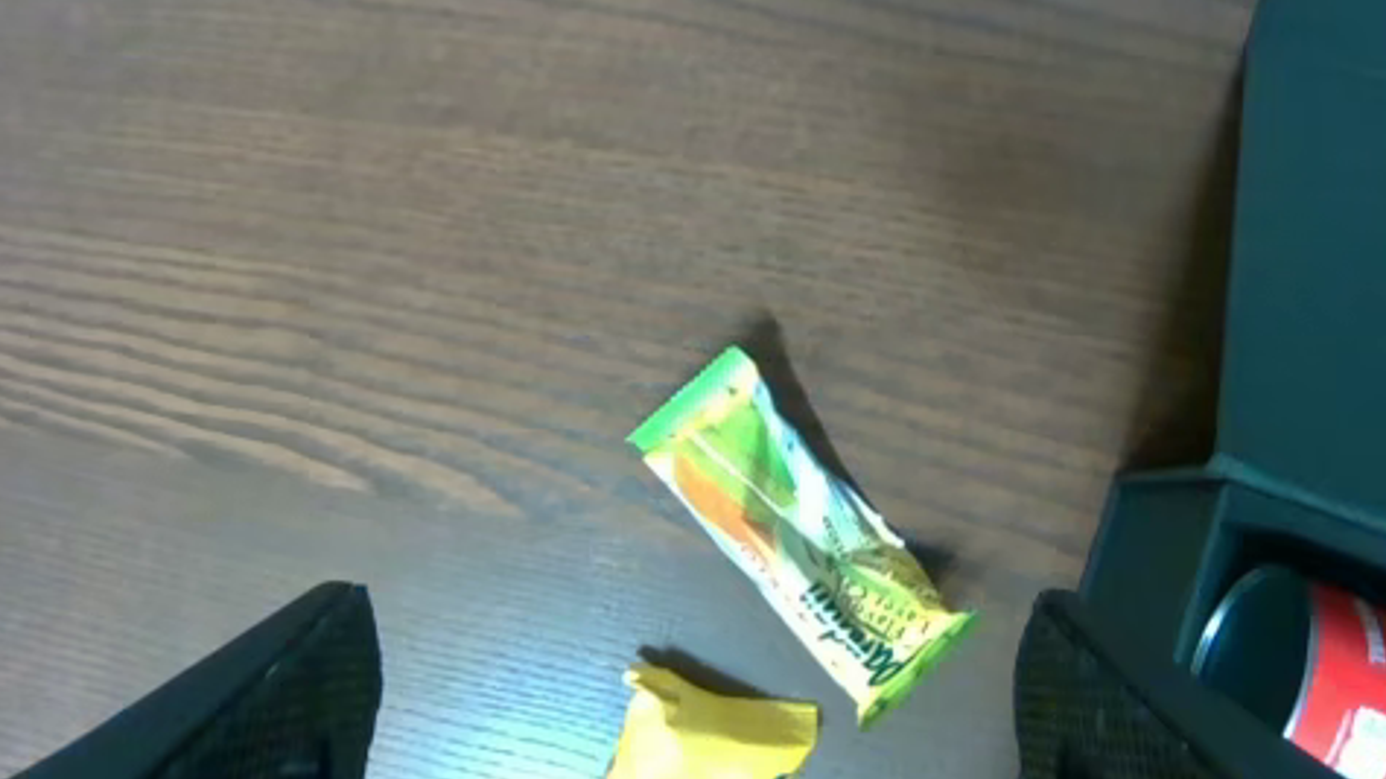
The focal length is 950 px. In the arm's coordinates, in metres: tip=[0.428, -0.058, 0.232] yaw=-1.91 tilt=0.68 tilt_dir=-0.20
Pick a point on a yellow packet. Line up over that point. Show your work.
Yellow packet: at (713, 748)
Where the gripper would land: (759, 551)
Offset right in the picture ≈ -0.014 m
Offset up in the picture ≈ -0.059 m
Picture right, in the arm's axes = (cos(yaw), sin(yaw)) = (cos(-1.91), sin(-1.91)) = (-0.333, -0.943)
Picture up, in the arm's axes = (-sin(yaw), cos(yaw)) = (0.943, -0.333)
Move = offset right × picture right + offset up × picture up = -0.014 × (-0.333, -0.943) + (-0.059) × (0.943, -0.333) = (-0.051, 0.033) m
Goal = tip + move = (0.428, -0.058) + (-0.051, 0.033) = (0.377, -0.025) m
Distance to move = √((-0.051)² + 0.033²) = 0.061 m
Lined up already (within 0.02 m)? 0.061 ≥ 0.02, so no
